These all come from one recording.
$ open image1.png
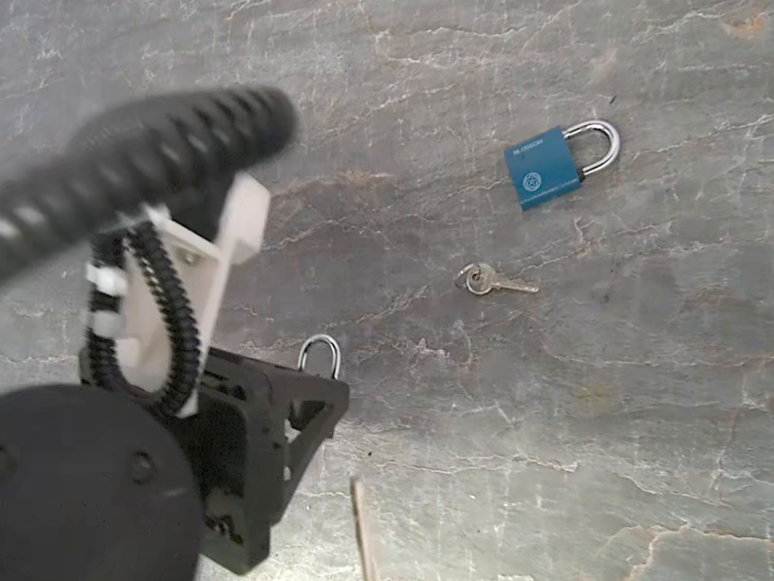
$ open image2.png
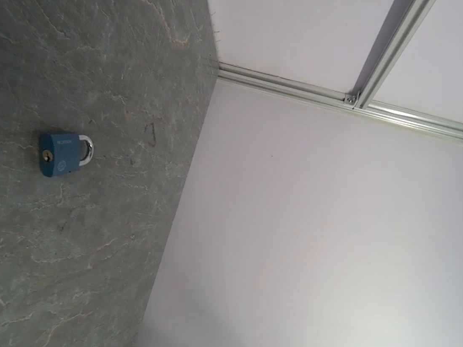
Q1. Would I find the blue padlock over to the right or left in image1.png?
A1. right

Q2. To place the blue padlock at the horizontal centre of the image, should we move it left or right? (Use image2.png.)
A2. right

